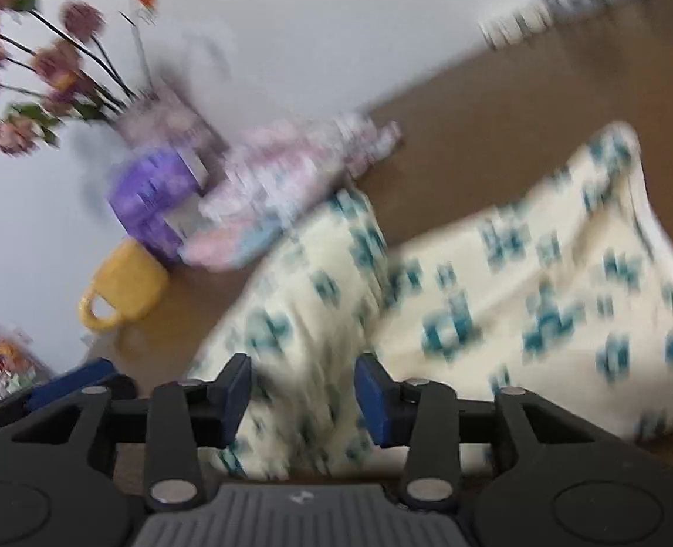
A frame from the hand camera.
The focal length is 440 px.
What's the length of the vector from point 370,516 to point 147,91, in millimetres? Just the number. 719
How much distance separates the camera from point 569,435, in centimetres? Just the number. 7.1
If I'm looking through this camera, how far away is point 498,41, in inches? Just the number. 21.4
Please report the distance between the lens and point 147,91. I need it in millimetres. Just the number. 616
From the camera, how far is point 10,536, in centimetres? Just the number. 3.6
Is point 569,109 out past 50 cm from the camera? No
